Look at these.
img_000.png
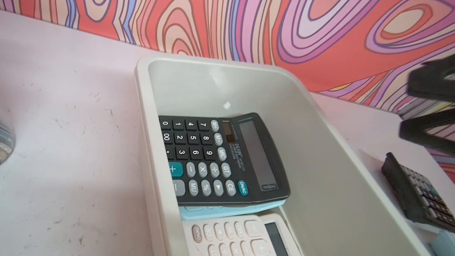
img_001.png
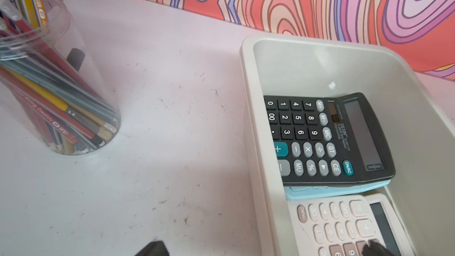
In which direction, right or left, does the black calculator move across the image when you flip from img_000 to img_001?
right

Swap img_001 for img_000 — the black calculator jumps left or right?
left

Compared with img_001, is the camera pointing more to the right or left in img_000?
right

